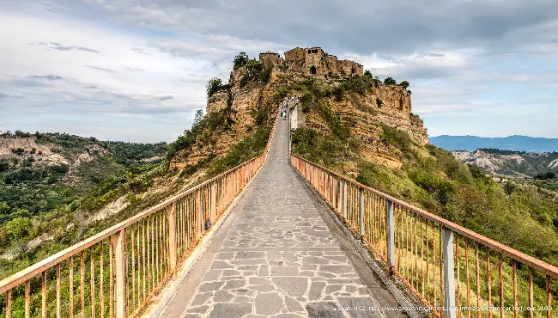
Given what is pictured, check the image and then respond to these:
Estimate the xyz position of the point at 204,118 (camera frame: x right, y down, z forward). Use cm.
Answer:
(-1239, -681, 5444)

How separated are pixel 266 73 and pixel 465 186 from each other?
3183 centimetres

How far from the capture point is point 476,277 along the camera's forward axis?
310cm

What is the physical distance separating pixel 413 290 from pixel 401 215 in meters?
1.02

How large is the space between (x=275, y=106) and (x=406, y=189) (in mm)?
21569

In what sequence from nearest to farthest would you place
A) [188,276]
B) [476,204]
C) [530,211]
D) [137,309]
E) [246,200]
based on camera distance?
[137,309] < [188,276] < [246,200] < [476,204] < [530,211]

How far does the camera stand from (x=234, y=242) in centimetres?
719

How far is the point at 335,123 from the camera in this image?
142 ft

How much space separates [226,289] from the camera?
192 inches

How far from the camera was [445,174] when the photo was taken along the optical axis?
163ft

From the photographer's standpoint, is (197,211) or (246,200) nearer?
(197,211)

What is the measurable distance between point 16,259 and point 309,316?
129 ft

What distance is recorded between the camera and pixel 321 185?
511 inches

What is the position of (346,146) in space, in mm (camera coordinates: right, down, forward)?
(8007, -1479, 38750)

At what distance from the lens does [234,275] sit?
5391 mm

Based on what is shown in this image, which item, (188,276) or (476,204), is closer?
(188,276)

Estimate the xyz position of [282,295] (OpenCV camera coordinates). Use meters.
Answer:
(0.06, 1.95, 4.68)

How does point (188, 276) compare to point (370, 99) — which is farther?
point (370, 99)

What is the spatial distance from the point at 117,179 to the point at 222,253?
54170 mm

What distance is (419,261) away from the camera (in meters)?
13.7

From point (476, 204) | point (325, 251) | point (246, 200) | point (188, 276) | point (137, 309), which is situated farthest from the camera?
point (476, 204)

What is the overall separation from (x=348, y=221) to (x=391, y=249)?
3061mm

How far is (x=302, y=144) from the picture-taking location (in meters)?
33.2
